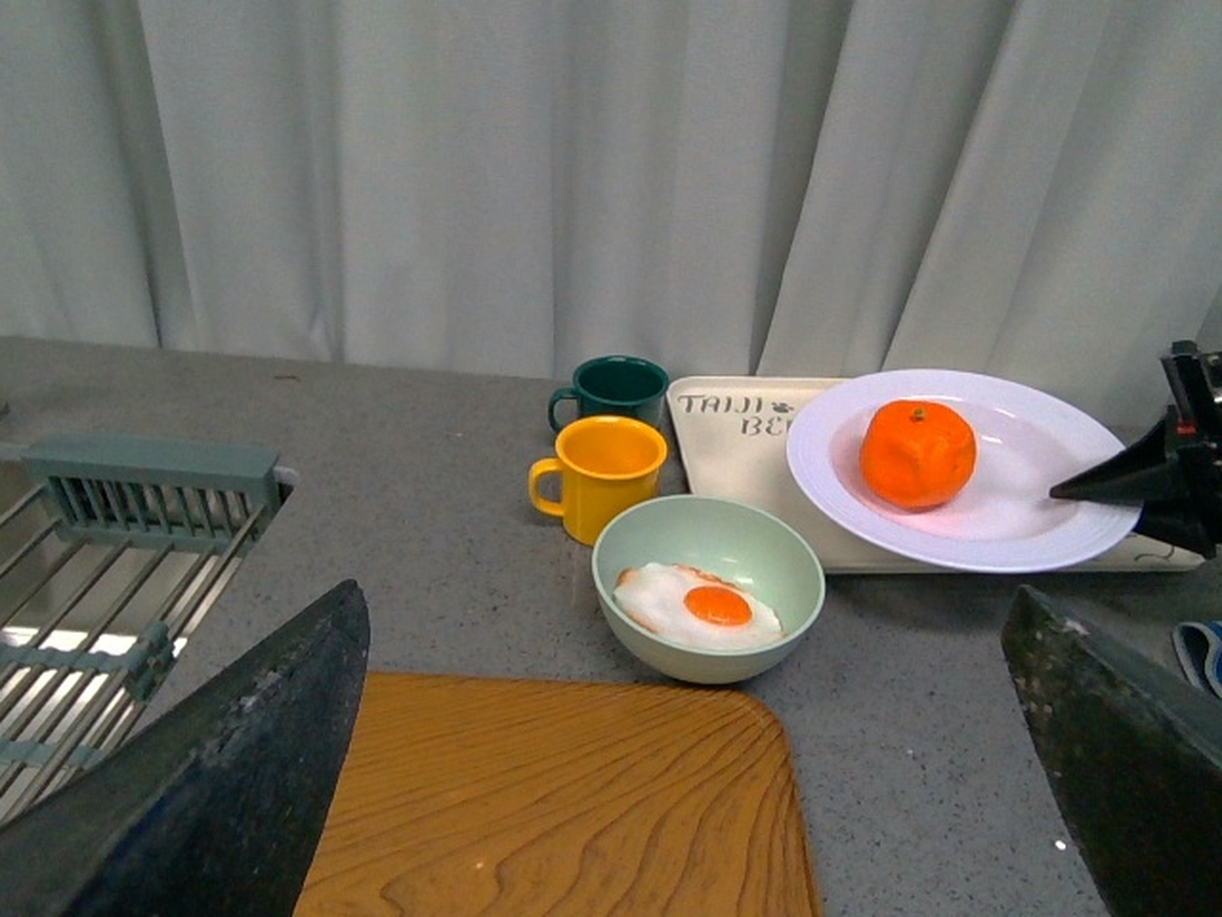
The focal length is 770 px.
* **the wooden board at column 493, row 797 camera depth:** 36.7 cm
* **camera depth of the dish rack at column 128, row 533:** 62.7 cm
